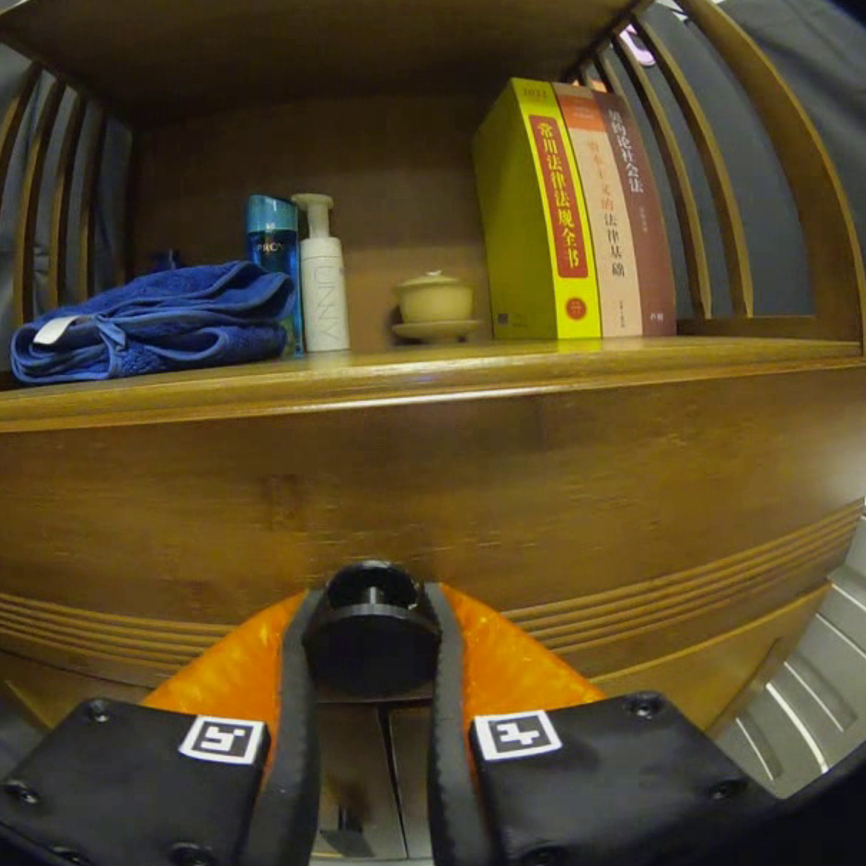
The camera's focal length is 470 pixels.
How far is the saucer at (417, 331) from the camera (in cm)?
45.9
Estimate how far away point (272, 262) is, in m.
0.43
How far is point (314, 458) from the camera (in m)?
0.15
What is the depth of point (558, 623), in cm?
16.0
